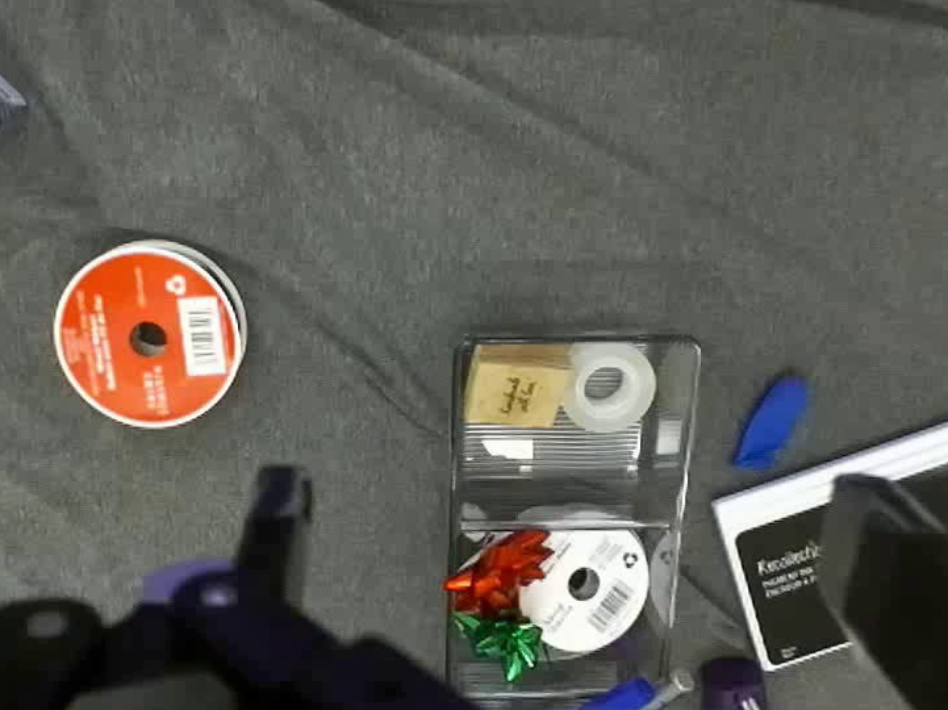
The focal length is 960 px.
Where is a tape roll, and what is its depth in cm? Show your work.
Location: (602, 414)
Edge pixels: (568, 387), (656, 387)
Size in pixels = 656 − 568 = 88 px
True size ≈ 5.2 cm
Distance from the camera = focal length × true size / size in pixels = 960 × 5.2 / 88 = 56.7 cm
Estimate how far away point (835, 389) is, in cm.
56.7
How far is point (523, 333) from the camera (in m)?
0.551
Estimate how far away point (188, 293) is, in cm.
52.0
